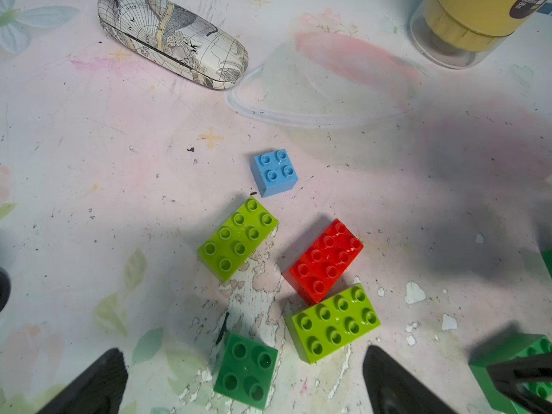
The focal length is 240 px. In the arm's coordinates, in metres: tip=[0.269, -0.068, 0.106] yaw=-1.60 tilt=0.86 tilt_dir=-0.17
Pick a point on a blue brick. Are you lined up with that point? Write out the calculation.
Blue brick: pixel (274, 172)
Spot straight below the gripper: (222, 334)
Offset right in the picture: about 0.041 m
Offset up in the picture: about 0.120 m
Picture right, in the arm's axes = (cos(yaw), sin(yaw)) = (cos(-1.60), sin(-1.60)) = (-0.029, -1.000)
Picture up, in the arm's axes = (-sin(yaw), cos(yaw)) = (1.000, -0.029)
Move = offset right * picture right + offset up * picture up = 0.041 * (-0.029, -1.000) + 0.120 * (1.000, -0.029) = (0.119, -0.044) m
New position = tip + move = (0.269, -0.068) + (0.119, -0.044) = (0.388, -0.112) m
Distance to move = sqrt(0.119^2 + (-0.044)^2) = 0.127 m
Lined up (within 0.02 m)? 0.127 >= 0.02, so no
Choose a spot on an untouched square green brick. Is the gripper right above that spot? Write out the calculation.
Untouched square green brick: pixel (247, 370)
Spot straight below the gripper: (222, 334)
Offset right in the picture: about 0.012 m
Offset up in the picture: about -0.017 m
Picture right, in the arm's axes = (cos(yaw), sin(yaw)) = (cos(-1.60), sin(-1.60)) = (-0.029, -1.000)
Picture up, in the arm's axes = (-sin(yaw), cos(yaw)) = (1.000, -0.029)
Move = offset right * picture right + offset up * picture up = 0.012 * (-0.029, -1.000) + (-0.017) * (1.000, -0.029) = (-0.017, -0.012) m
New position = tip + move = (0.269, -0.068) + (-0.017, -0.012) = (0.252, -0.080) m
Distance to move = sqrt((-0.017)^2 + (-0.012)^2) = 0.021 m
Lined up (within 0.02 m)? 0.021 >= 0.02, so no
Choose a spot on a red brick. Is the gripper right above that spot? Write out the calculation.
Red brick: pixel (324, 260)
Spot straight below the gripper: (222, 334)
Offset right in the picture: about 0.079 m
Offset up in the picture: about 0.049 m
Picture right, in the arm's axes = (cos(yaw), sin(yaw)) = (cos(-1.60), sin(-1.60)) = (-0.029, -1.000)
Picture up, in the arm's axes = (-sin(yaw), cos(yaw)) = (1.000, -0.029)
Move = offset right * picture right + offset up * picture up = 0.079 * (-0.029, -1.000) + 0.049 * (1.000, -0.029) = (0.047, -0.080) m
New position = tip + move = (0.269, -0.068) + (0.047, -0.080) = (0.316, -0.148) m
Distance to move = sqrt(0.047^2 + (-0.080)^2) = 0.093 m
Lined up (within 0.02 m)? 0.093 >= 0.02, so no
